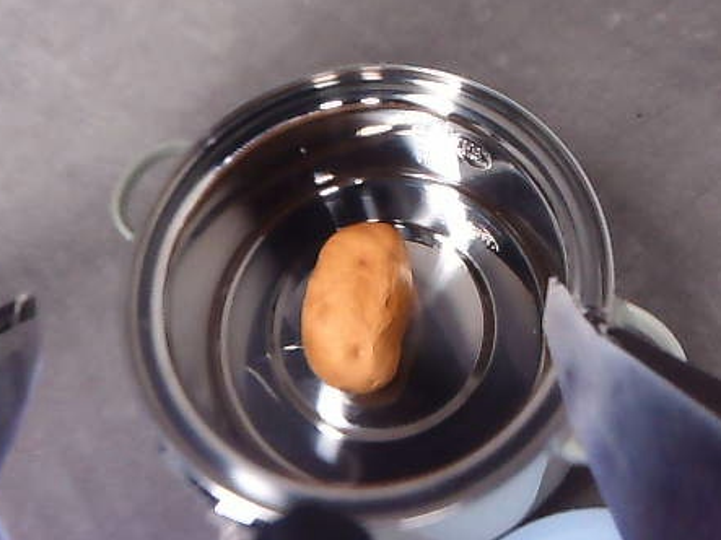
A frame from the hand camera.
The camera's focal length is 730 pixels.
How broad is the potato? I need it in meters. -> 0.055
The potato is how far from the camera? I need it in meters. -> 0.376
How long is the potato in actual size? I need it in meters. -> 0.089
